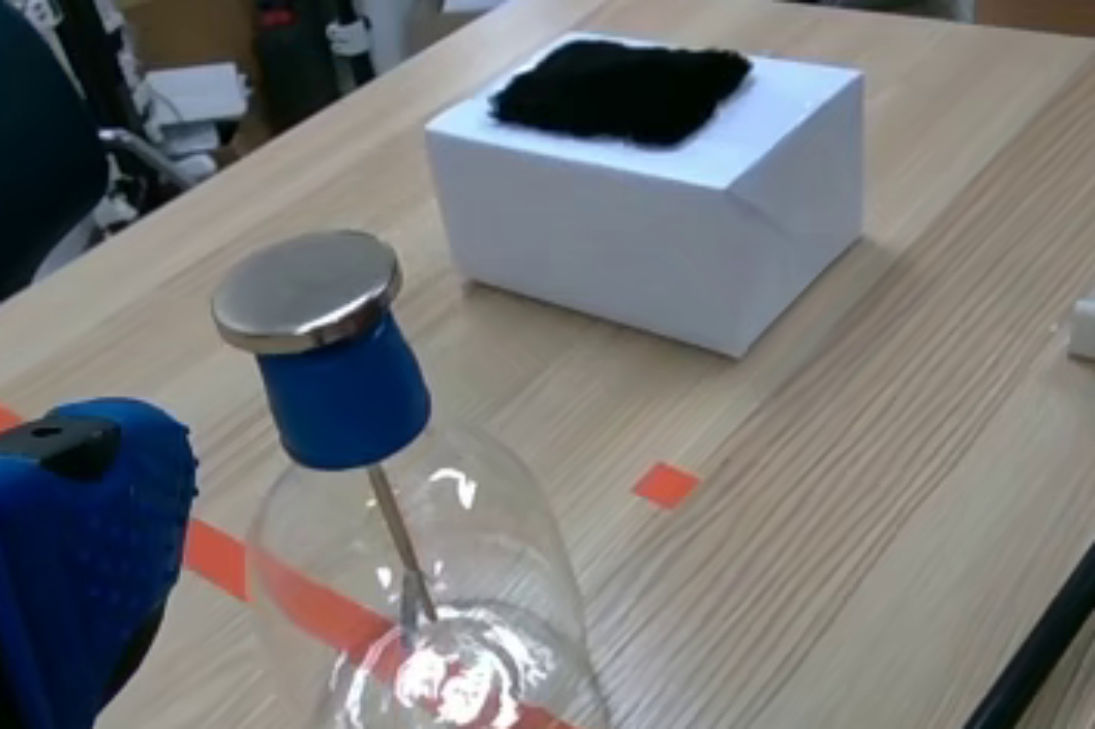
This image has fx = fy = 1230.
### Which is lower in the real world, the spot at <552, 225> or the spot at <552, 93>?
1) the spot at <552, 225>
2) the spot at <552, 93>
1) the spot at <552, 225>

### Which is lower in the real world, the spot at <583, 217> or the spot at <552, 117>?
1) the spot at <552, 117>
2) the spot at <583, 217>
2) the spot at <583, 217>

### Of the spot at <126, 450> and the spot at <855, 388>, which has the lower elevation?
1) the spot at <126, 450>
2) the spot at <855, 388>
2) the spot at <855, 388>

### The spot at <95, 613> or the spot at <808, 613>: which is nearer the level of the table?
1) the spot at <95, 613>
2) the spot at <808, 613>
2) the spot at <808, 613>

